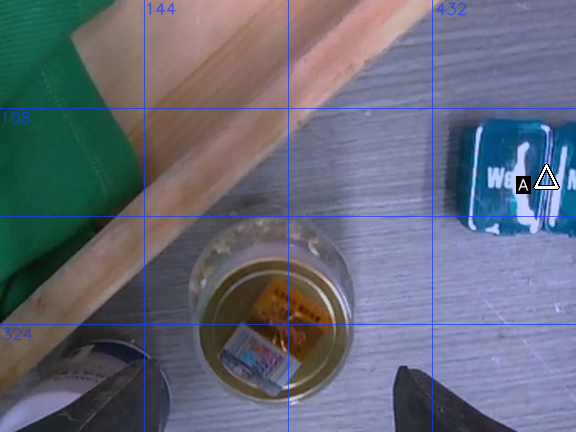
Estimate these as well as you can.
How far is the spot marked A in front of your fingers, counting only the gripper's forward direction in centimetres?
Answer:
8.9 centimetres
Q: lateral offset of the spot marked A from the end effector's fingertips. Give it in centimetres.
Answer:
9.5 centimetres right
